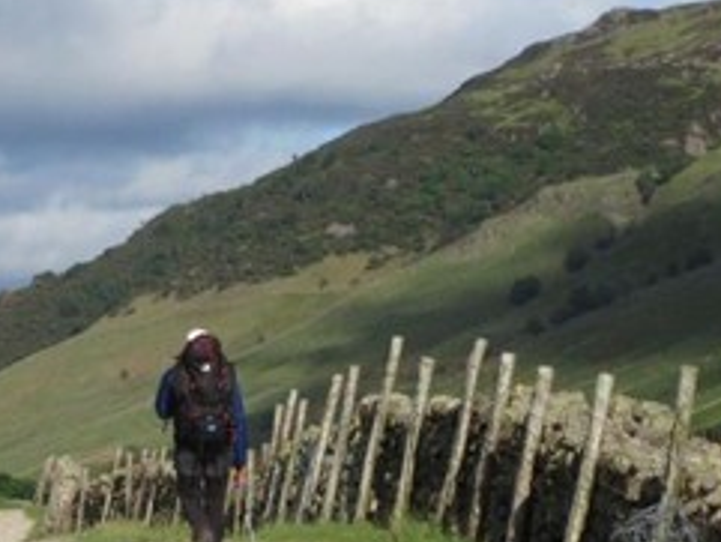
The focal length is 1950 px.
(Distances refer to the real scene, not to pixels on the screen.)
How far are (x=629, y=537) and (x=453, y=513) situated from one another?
7.68m

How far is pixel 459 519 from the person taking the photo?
23.6 metres

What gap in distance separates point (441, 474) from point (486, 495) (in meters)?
2.30

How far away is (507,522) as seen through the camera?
2141cm

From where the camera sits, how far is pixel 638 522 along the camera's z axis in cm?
1619

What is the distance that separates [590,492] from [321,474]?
11.5 metres

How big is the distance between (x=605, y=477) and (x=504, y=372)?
12.9 feet

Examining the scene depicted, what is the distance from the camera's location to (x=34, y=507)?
171ft

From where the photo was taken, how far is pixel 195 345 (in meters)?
21.3

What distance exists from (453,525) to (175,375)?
165 inches

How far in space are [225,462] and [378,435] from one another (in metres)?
5.20

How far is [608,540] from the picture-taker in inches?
687

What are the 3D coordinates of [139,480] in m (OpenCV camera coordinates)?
(-4.66, 4.42, 40.82)

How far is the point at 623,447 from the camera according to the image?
1893 cm

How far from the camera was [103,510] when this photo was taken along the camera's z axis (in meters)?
43.0

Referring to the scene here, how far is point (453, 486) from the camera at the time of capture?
23.6 metres

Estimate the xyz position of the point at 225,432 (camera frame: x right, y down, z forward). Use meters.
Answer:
(-1.48, 1.78, 21.34)

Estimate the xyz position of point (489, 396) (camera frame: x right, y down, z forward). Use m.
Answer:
(1.62, 1.59, 24.78)
